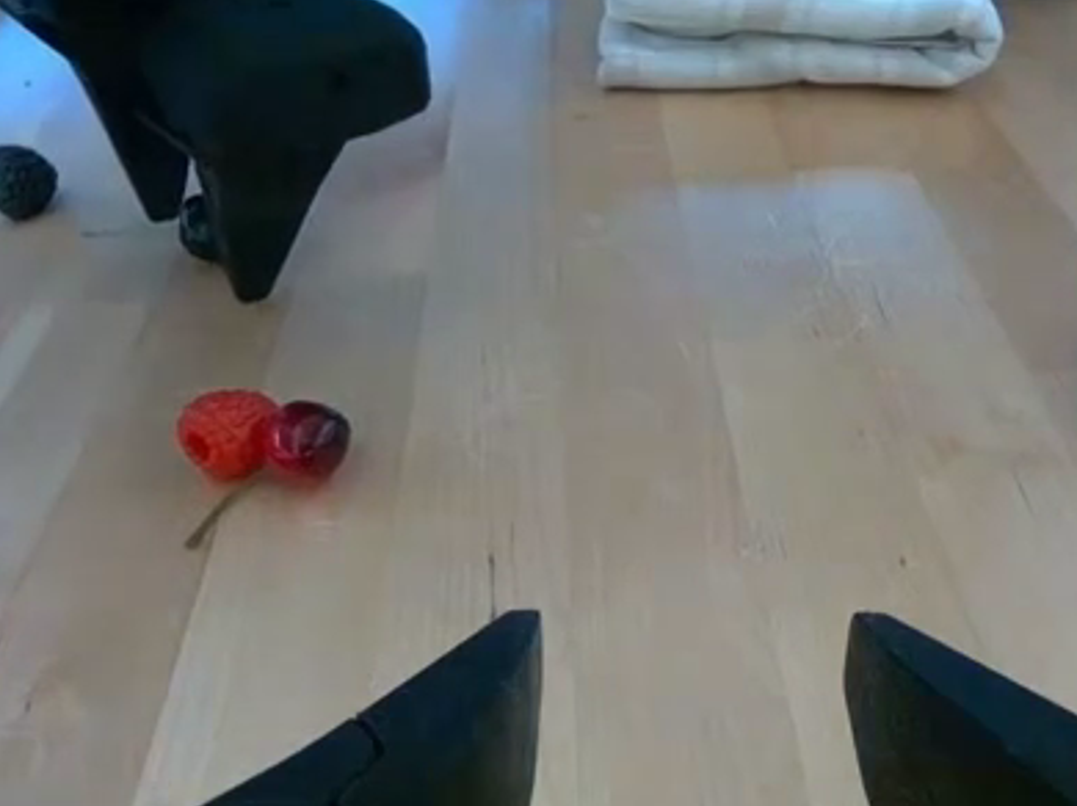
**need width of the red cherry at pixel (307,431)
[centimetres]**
2.1 cm

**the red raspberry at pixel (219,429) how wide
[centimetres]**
2.3 cm

